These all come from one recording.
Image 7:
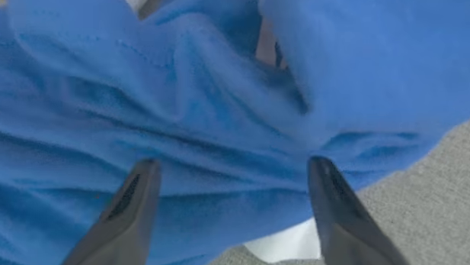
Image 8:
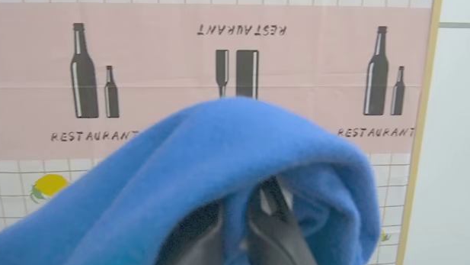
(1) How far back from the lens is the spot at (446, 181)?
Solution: About 105.0 centimeters from the camera.
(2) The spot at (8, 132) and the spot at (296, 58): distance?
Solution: Approximately 59.4 centimeters.
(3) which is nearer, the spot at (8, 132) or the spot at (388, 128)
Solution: That's the spot at (8, 132).
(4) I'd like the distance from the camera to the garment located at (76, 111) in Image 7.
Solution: Approximately 12.3 centimeters.
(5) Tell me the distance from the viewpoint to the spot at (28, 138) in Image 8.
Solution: About 71.9 centimeters.
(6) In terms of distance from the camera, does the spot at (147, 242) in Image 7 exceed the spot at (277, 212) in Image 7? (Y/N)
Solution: N
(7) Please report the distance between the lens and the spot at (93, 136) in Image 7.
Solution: That's 11.6 centimeters.
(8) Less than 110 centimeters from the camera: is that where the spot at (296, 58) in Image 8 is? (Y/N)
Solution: Y
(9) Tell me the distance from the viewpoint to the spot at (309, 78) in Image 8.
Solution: Roughly 77.8 centimeters from the viewpoint.
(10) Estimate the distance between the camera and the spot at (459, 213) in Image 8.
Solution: Roughly 108.5 centimeters.
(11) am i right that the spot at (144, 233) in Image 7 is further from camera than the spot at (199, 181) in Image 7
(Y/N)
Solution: N
